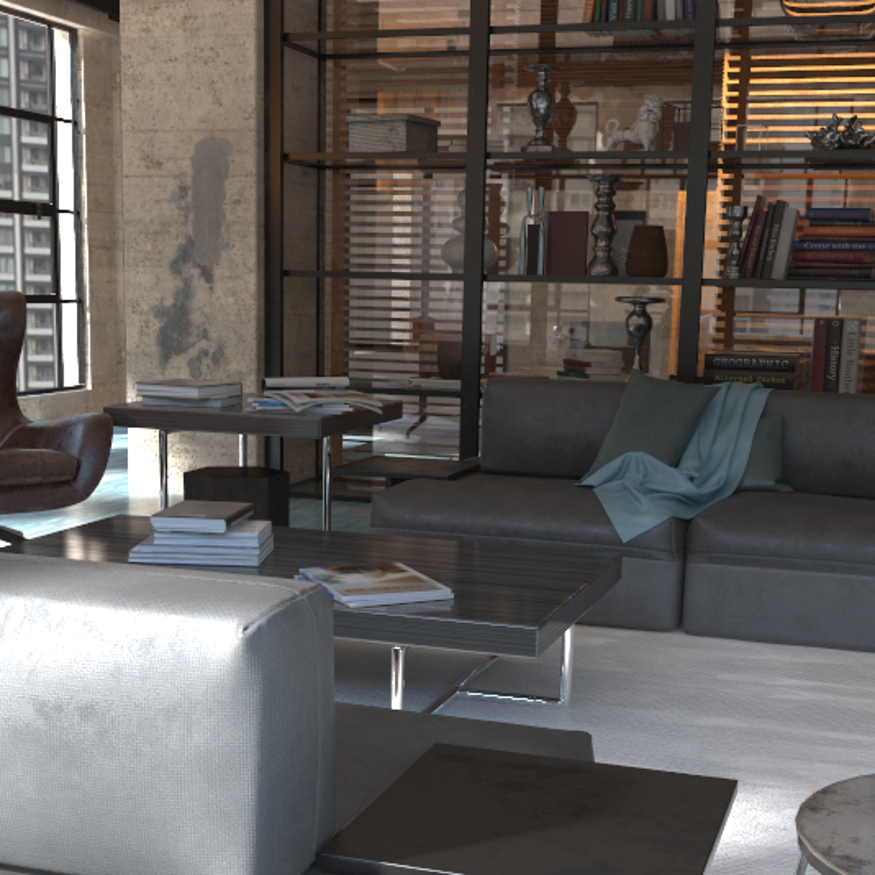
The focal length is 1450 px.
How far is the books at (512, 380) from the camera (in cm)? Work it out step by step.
Edge pixels: (483, 381), (550, 378)
Physical span ≈ 30.7 cm
Span in pixels = √((550 - 483)² + (381 - 378)²) = 67 px
Distance = focal length × physical span / span in pixels = 1450 × 30.7 / 67 = 664.4 cm
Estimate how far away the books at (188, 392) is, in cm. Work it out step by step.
Edge pixels: (137, 394), (242, 394)
Physical span ≈ 36.4 cm
Span in pixels = 242 - 137 = 105 px
Distance = focal length × physical span / span in pixels = 1450 × 36.4 / 105 = 502.7 cm
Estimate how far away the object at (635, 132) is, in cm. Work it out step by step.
Edge pixels: (606, 123), (659, 123)
Physical span ≈ 23.2 cm
Span in pixels = 659 - 606 = 53 px
Distance = focal length × physical span / span in pixels = 1450 × 23.2 / 53 = 634.7 cm
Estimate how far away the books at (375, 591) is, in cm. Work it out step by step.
Edge pixels: (297, 575), (454, 599)
Physical span ≈ 36.2 cm
Span in pixels = √((454 - 297)² + (599 - 575)²) = 159 px
Distance = focal length × physical span / span in pixels = 1450 × 36.2 / 159 = 330.1 cm
